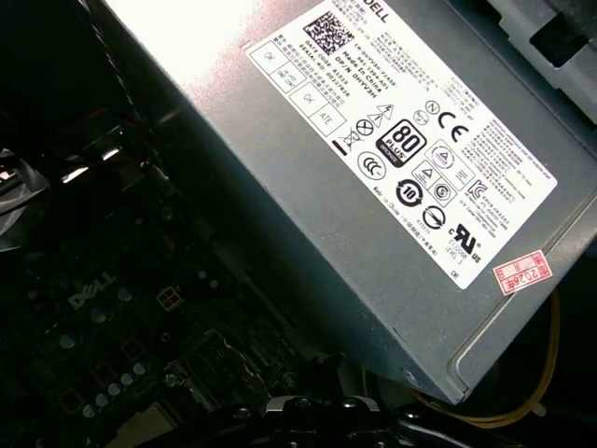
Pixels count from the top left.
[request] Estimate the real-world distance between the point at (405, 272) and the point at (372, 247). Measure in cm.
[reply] 1 cm.
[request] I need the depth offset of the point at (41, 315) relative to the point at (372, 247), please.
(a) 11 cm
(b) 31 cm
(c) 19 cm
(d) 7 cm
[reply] (a) 11 cm
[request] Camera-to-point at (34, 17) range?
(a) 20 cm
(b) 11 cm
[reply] (b) 11 cm
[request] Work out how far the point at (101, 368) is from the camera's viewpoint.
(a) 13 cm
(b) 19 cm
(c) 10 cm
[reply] (b) 19 cm
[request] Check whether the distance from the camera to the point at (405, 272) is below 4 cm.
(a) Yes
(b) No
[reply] (b) No
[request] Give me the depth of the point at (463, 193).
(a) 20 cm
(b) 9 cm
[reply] (b) 9 cm
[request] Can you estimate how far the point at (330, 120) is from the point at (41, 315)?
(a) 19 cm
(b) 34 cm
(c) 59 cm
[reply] (a) 19 cm
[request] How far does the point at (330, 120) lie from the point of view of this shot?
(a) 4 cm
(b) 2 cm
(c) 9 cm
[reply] (c) 9 cm
